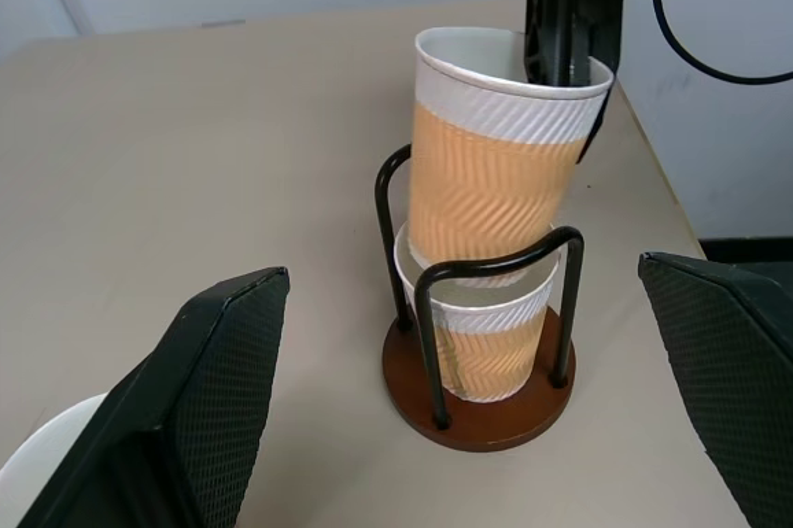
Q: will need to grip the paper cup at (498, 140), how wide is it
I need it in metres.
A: 0.059 m
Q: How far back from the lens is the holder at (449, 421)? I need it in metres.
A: 0.258 m
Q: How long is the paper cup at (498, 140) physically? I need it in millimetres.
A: 91 mm
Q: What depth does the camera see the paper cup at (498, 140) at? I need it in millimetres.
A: 178 mm
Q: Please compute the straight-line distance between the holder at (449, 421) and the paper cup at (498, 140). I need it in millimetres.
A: 148 mm
